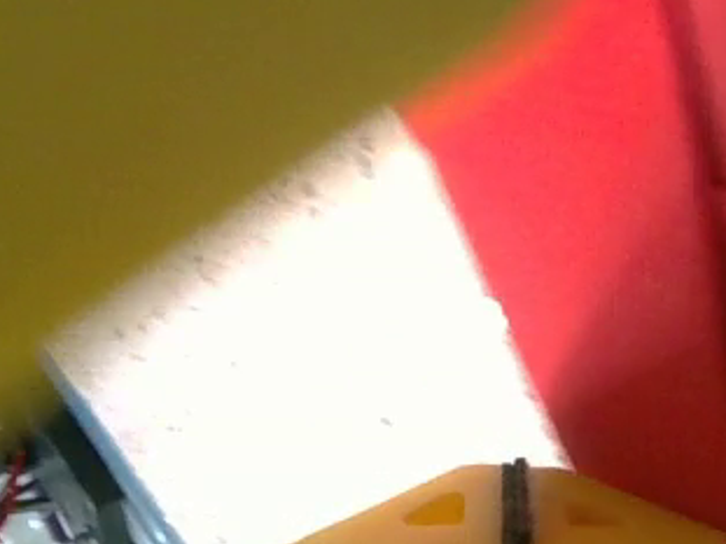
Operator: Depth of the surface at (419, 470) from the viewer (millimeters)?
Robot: About 134 mm.
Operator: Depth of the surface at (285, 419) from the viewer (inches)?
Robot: Looks like 6.8 in.
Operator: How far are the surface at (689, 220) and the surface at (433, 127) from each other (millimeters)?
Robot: It comes to 31 mm.
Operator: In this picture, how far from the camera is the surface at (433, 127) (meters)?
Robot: Maybe 0.090 m.
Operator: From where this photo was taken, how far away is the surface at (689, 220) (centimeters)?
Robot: I'd say 6.8 cm.
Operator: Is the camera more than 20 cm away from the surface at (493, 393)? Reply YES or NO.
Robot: NO.
